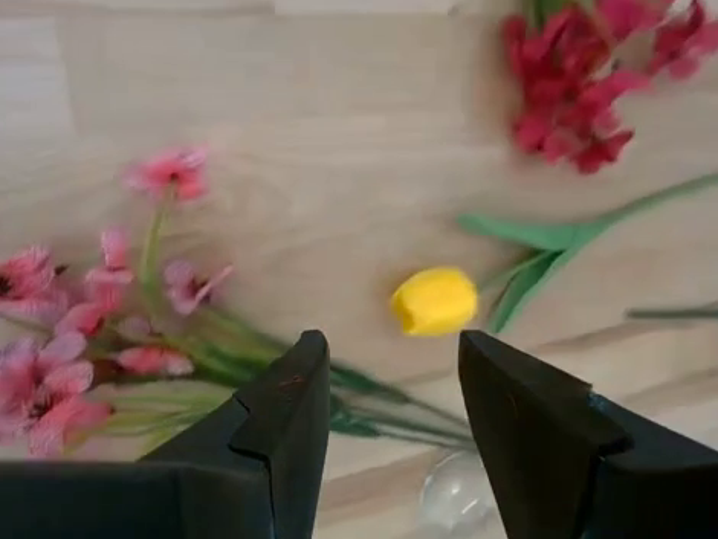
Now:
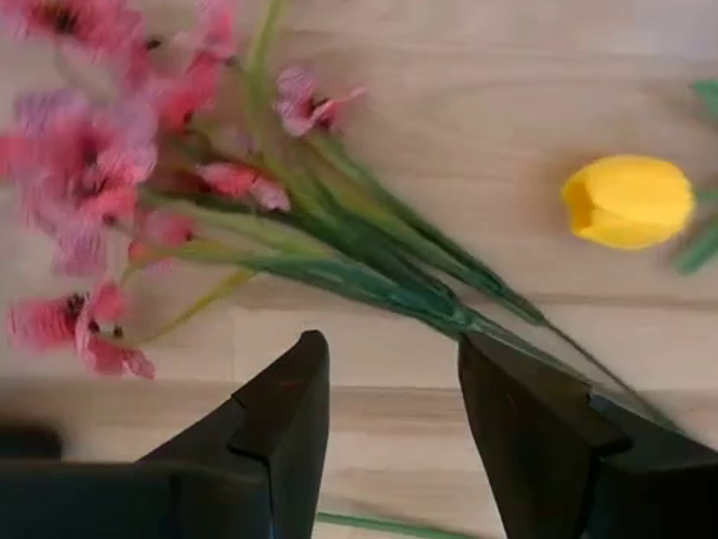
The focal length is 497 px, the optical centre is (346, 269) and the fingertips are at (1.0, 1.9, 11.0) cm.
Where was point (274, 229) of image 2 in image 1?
[182, 388]
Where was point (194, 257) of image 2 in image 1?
[124, 432]
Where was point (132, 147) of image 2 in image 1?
[71, 365]
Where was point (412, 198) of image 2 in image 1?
[284, 333]
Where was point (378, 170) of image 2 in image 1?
[253, 319]
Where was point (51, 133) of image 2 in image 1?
[7, 373]
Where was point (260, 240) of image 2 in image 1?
[173, 401]
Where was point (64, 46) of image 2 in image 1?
[0, 304]
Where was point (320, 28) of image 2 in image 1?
[188, 230]
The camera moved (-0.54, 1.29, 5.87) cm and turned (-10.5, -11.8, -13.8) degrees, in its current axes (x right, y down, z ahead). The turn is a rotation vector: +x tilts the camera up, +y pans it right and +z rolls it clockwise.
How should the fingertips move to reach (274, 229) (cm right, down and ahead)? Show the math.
In image 1: (182, 388)
Lens distortion: small
Corrected for the turn = (182, 388) rotated by (10.5, 11.8, 13.8) degrees = (280, 264)
Disparity in y = 264 − 229 = 35 px
Pixels from centre = 264 − 269 = -5 px
Depth = (focal length × move down − pixels from centre × move ahead) / disparity = (497 × 1.29 − (-5) × 5.87) / 35 = (641.13 − (-29.35)) / 35 = 670.48 / 35 = 19.2 cm
Right of the camera = (x − centre x) × depth / focal length = (274 − 346) × 19.2 / 497 = -2.8 cm
Down from the camera = (y − centre y) × depth / focal length = (229 − 269) × 19.2 / 497 = -1.5 cm
From the fingertips = (right, down, depth) − fingertips = (-2.8, -1.5, 19.2) − (1.0, 1.9, 11.0) = (-3.8, -3.4, 8.2) cm
Between the fingers? no
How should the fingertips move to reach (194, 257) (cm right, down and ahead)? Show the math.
In image 1: (124, 432)
Lens distortion: small, but the parallax is too slight for a reliable depth
Depth by eye ≈ 19.7 cm
Right of the camera = (x − centre x) × depth / focal length = (194 − 346) × 19.7 / 497 = -6.0 cm
Down from the camera = (y − centre y) × depth / focal length = (257 − 269) × 19.7 / 497 = -0.5 cm
From the fingertips = (right, down, depth) − fingertips = (-6.0, -0.5, 19.7) − (1.0, 1.9, 11.0) = (-7.0, -2.4, 8.7) cm
Between the fingers? no
